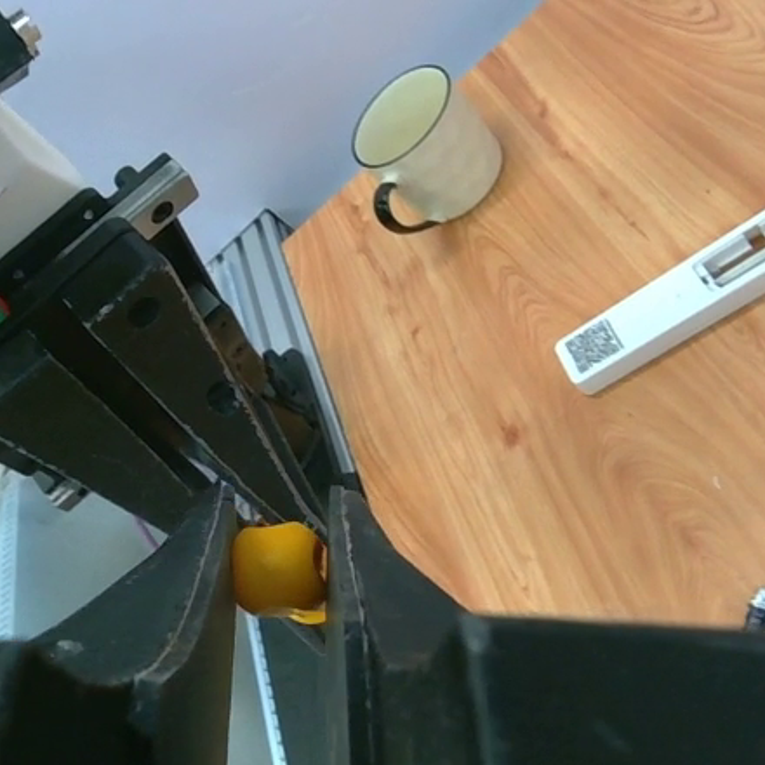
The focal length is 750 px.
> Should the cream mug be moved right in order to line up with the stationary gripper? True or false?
False.
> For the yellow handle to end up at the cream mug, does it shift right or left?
Right.
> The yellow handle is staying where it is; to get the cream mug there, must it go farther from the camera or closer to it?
Closer.
